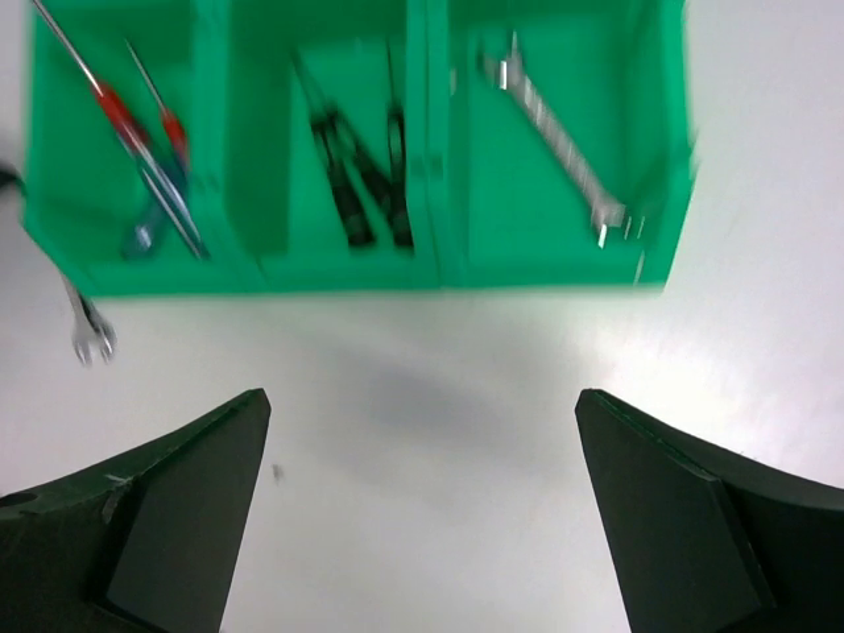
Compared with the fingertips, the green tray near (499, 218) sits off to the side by 4.7 cm right.
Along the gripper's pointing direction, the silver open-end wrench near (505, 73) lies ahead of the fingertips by 24.6 cm.
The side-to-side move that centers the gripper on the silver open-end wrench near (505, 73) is 5.2 cm right.
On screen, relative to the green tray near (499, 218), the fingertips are lower.
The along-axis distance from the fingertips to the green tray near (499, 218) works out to 17.5 cm.
